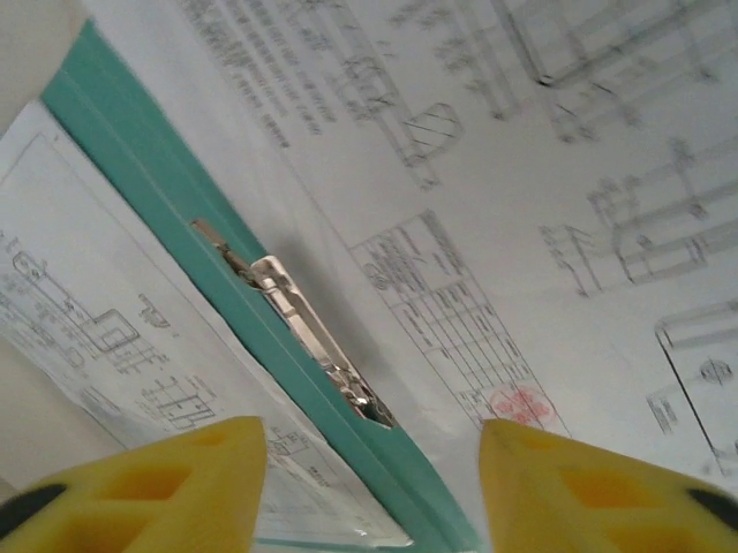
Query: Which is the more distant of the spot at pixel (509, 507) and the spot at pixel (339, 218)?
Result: The spot at pixel (339, 218)
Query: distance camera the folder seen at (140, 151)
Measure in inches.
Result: Roughly 7 inches
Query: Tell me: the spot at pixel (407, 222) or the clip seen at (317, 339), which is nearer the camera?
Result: The spot at pixel (407, 222)
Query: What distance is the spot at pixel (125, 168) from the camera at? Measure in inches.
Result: Roughly 7 inches
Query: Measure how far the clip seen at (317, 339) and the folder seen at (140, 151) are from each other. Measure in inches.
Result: Roughly 4 inches
